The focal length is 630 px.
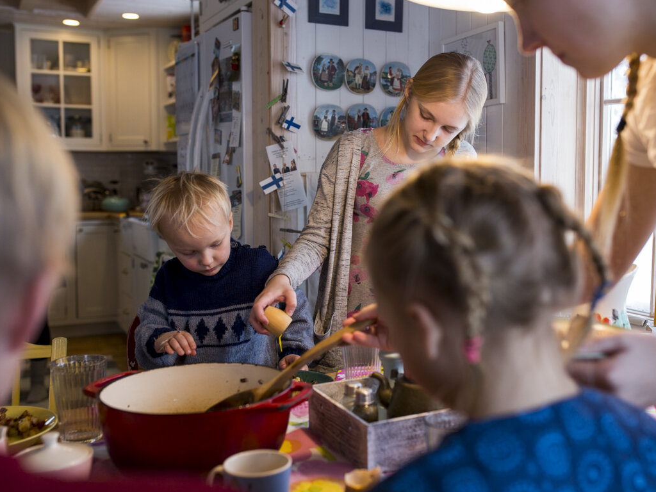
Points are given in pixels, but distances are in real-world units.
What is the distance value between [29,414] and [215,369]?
35cm

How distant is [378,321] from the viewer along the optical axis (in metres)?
1.05

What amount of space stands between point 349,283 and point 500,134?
0.87 meters

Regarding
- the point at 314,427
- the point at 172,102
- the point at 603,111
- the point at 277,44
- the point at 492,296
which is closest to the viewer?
the point at 492,296

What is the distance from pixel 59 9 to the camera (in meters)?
4.74

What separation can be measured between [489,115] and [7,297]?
2.19 m

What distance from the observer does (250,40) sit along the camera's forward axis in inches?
116

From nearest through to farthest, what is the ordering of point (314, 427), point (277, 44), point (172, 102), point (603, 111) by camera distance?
point (314, 427) → point (603, 111) → point (277, 44) → point (172, 102)

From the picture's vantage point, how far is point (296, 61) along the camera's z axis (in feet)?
8.98

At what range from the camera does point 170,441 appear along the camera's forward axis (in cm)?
87

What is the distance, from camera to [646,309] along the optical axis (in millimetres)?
2186

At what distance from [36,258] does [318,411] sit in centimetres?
69

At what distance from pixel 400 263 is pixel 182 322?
1.22 metres

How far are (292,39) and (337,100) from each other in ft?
1.08

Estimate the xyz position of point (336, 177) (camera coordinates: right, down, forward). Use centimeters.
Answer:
(3, -21, 198)

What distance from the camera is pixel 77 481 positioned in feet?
1.48

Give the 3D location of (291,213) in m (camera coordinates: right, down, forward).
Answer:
(-0.16, -0.15, 2.81)

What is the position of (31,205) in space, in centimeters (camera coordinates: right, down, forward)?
(-23, -3, 49)

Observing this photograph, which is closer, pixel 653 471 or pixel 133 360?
pixel 653 471

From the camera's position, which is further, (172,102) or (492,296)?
(172,102)

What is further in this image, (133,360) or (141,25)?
(141,25)

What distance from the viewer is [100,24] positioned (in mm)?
5111

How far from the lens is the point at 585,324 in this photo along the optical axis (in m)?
0.73
